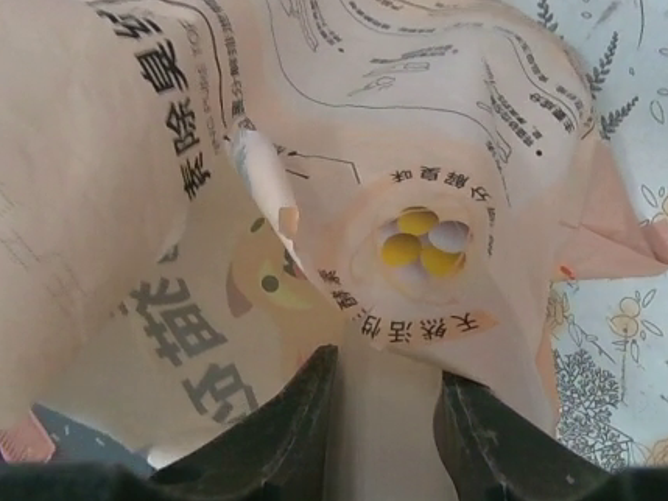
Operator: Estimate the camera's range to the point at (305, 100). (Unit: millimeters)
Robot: That's 155 mm.
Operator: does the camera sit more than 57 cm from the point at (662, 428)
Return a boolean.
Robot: False
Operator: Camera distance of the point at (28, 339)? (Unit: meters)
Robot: Roughly 0.107 m from the viewpoint.
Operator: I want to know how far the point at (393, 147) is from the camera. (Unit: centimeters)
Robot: It's roughly 13.6 cm from the lens.
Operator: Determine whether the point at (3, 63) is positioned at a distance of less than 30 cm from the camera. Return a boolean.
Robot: True
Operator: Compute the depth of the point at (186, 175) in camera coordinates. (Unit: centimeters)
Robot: Maybe 14.0 cm.
